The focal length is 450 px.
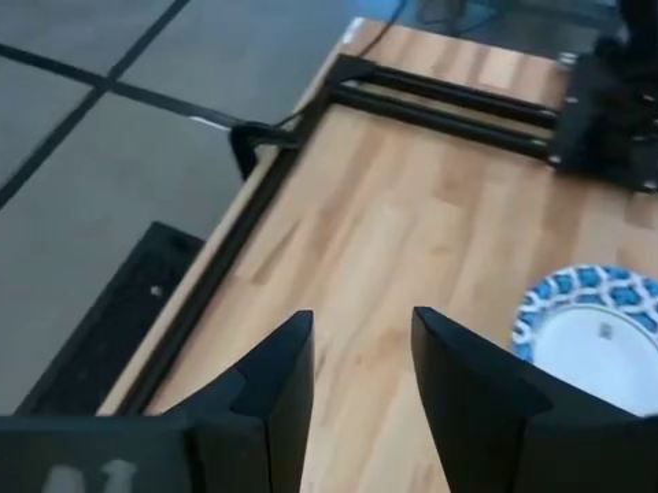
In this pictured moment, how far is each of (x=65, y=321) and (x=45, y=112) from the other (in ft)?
3.376

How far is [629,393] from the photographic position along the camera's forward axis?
1.382 feet

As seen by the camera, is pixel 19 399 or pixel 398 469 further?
pixel 19 399

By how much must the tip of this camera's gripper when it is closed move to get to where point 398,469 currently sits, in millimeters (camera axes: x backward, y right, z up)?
(-305, 57, -189)

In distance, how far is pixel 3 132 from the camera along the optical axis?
1863 mm

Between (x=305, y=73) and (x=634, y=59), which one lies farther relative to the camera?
(x=305, y=73)

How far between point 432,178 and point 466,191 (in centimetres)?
4.5

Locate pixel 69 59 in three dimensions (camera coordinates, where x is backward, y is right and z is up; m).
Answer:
(-2.071, -1.234, 0.888)

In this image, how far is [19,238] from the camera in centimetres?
158.9

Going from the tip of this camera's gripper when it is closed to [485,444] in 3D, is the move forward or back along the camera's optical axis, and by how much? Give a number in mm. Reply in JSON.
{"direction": "back", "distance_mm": 42}

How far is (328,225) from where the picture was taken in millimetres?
548

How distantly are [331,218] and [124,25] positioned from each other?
2.189 m

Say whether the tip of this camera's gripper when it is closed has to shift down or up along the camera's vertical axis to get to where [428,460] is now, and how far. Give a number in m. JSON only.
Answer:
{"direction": "down", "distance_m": 0.182}

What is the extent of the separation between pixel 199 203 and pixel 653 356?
1.455 meters

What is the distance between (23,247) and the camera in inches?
61.85

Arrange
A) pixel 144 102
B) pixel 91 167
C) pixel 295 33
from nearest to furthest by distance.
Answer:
pixel 91 167 < pixel 144 102 < pixel 295 33

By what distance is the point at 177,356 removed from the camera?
47.8cm

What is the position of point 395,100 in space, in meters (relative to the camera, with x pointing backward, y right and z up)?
(-0.621, 0.092, 0.203)

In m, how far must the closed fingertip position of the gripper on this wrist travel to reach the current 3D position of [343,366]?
0.369

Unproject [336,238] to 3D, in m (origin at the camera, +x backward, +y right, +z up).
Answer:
(-0.537, 0.009, 0.009)

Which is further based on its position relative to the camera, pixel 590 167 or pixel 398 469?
pixel 590 167

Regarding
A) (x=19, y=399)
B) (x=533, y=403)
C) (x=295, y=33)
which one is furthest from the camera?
(x=295, y=33)

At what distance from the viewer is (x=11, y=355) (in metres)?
1.377

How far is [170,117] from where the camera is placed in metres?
1.842

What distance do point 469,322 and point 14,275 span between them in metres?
1.627

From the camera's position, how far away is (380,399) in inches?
17.55

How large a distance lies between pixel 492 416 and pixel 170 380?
1.510ft
